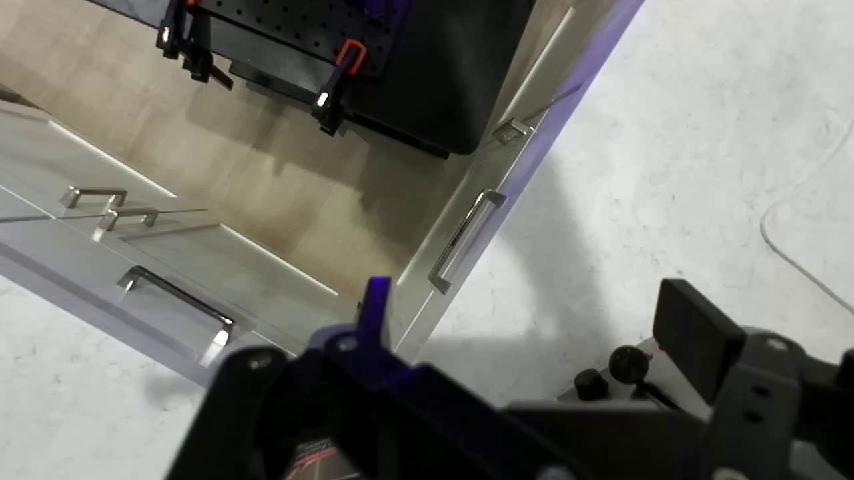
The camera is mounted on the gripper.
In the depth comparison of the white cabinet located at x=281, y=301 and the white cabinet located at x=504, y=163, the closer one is the white cabinet located at x=504, y=163.
